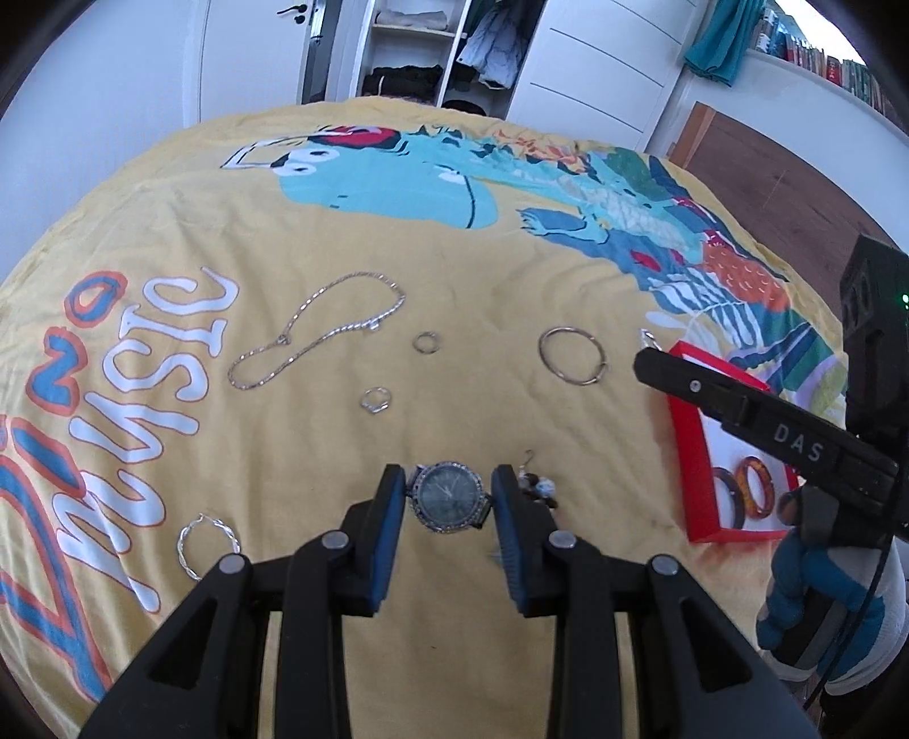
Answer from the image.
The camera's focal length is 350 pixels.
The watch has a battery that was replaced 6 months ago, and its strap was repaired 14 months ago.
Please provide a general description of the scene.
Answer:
Several pieces of jewellery are spread out on a yellow, brightly patterned cloth in a room with white furniture and a door in the background. The dark jaws of a gripper extend from the bottom of the view, and a second device is held by a hand on the right beside a red-edged box.
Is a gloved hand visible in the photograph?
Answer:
Yes, a gloved hand is visible on the right side.
Looking at the picture, what's the actual width of the watch at x=449, y=495? Spell it out.
Answer:
Twenty-four millimetres.
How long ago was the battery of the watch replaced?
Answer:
6 months ago
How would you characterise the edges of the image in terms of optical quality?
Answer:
The corners of the image are darkened, and the view shows wide-angle distortion.
